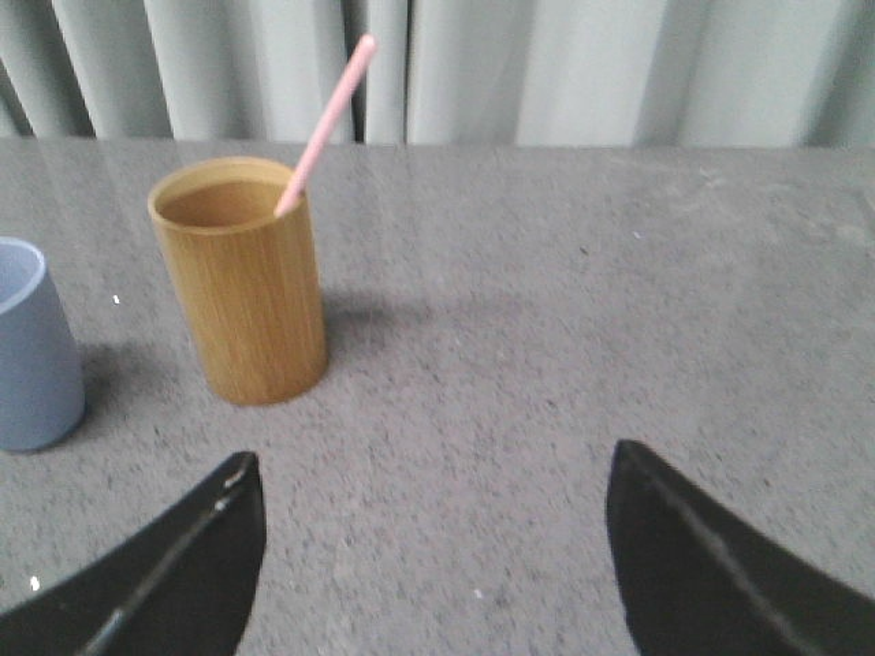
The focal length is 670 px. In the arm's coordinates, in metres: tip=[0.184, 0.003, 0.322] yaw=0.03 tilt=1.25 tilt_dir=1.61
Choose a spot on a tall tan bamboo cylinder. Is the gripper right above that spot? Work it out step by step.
Tall tan bamboo cylinder: pixel (241, 263)
Going straight down, the gripper lands: below the picture
Offset right in the picture ≈ -0.108 m
Offset up in the picture ≈ 0.215 m
Picture right, in the arm's axes = (cos(yaw), sin(yaw)) = (cos(0.03), sin(0.03)) = (1.000, 0.030)
Picture up, in the arm's axes = (-sin(yaw), cos(yaw)) = (-0.030, 1.000)
Move = offset right · picture right + offset up · picture up = -0.108 · (1.000, 0.030) + 0.215 · (-0.030, 1.000) = (-0.114, 0.212) m
Goal = tip + move = (0.184, 0.003) + (-0.114, 0.212) = (0.070, 0.215) m
Distance to move = √((-0.114)² + 0.212²) = 0.241 m
Lined up (within 0.02 m)? 0.241 ≥ 0.02, so no
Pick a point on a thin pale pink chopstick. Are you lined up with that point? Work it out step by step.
Thin pale pink chopstick: pixel (365, 47)
Going straight down, the gripper lands: below the picture
Offset right in the picture ≈ -0.033 m
Offset up in the picture ≈ 0.250 m
Picture right, in the arm's axes = (cos(yaw), sin(yaw)) = (cos(0.03), sin(0.03)) = (1.000, 0.030)
Picture up, in the arm's axes = (-sin(yaw), cos(yaw)) = (-0.030, 1.000)
Move = offset right · picture right + offset up · picture up = -0.033 · (1.000, 0.030) + 0.250 · (-0.030, 1.000) = (-0.041, 0.249) m
Goal = tip + move = (0.184, 0.003) + (-0.041, 0.249) = (0.143, 0.252) m
Distance to move = √((-0.041)² + 0.249²) = 0.252 m
Lined up (within 0.02 m)? 0.252 ≥ 0.02, so no
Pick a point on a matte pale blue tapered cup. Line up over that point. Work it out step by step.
Matte pale blue tapered cup: pixel (41, 368)
Going straight down, the gripper lands: below the picture
Offset right in the picture ≈ -0.220 m
Offset up in the picture ≈ 0.193 m
Picture right, in the arm's axes = (cos(yaw), sin(yaw)) = (cos(0.03), sin(0.03)) = (1.000, 0.030)
Picture up, in the arm's axes = (-sin(yaw), cos(yaw)) = (-0.030, 1.000)
Move = offset right · picture right + offset up · picture up = -0.220 · (1.000, 0.030) + 0.193 · (-0.030, 1.000) = (-0.226, 0.186) m
Goal = tip + move = (0.184, 0.003) + (-0.226, 0.186) = (-0.042, 0.189) m
Distance to move = √((-0.226)² + 0.186²) = 0.293 m
Lined up before moving (within 0.02 m)? 0.293 ≥ 0.02, so no
